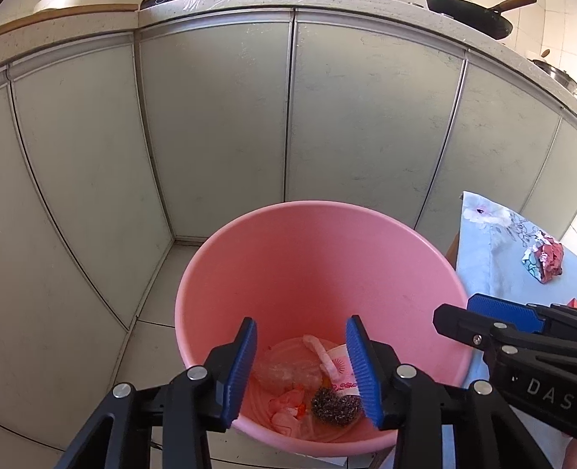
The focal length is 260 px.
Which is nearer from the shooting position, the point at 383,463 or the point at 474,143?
the point at 383,463

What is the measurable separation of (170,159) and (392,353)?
72.6cm

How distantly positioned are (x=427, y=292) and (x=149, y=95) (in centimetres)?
71.5

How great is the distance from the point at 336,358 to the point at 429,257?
201mm

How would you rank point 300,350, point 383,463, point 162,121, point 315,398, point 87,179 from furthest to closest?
point 162,121, point 87,179, point 300,350, point 315,398, point 383,463

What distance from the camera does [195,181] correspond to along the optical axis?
2.306 feet

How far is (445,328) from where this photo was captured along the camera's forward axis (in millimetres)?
124

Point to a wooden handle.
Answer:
(517, 1)

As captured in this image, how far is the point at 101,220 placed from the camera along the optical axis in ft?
1.54

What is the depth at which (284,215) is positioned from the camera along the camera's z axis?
25.7cm

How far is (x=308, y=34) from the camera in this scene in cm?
43.7

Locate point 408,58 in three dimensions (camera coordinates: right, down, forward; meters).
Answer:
(0.253, -0.398, 0.438)

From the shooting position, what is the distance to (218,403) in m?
0.07

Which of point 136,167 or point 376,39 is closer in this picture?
point 376,39

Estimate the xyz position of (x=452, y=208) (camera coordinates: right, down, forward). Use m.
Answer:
(0.490, -0.088, 0.674)

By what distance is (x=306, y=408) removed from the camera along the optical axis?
27.7 centimetres

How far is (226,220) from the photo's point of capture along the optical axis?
0.79m

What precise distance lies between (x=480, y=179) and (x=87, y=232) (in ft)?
3.25

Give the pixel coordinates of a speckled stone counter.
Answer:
[348,7]
